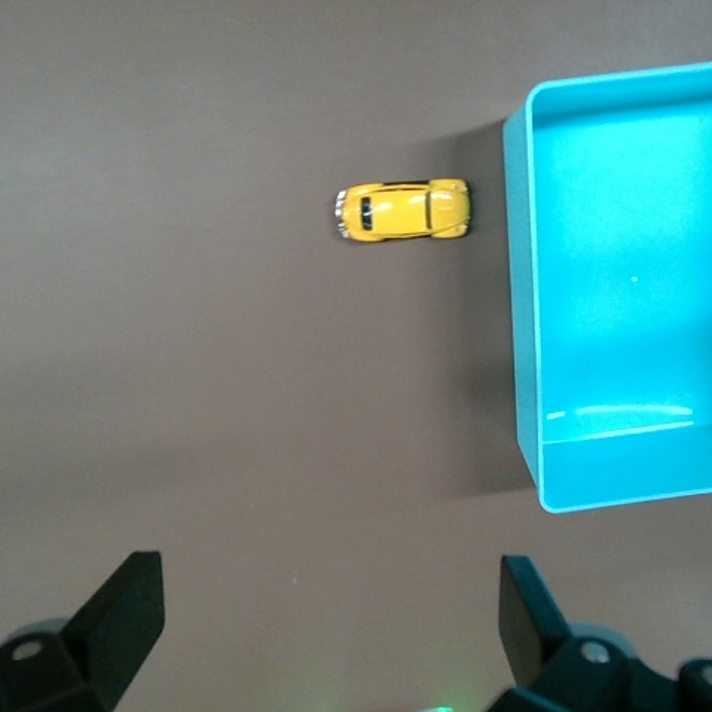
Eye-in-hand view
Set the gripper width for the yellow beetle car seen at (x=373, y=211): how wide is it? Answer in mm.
43mm

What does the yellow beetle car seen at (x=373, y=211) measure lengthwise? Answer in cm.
10.9cm

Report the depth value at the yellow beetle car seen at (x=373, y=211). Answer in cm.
45.7cm

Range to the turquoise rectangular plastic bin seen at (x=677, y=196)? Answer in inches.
19.5in

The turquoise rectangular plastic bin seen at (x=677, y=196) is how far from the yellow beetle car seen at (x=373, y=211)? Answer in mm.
266mm

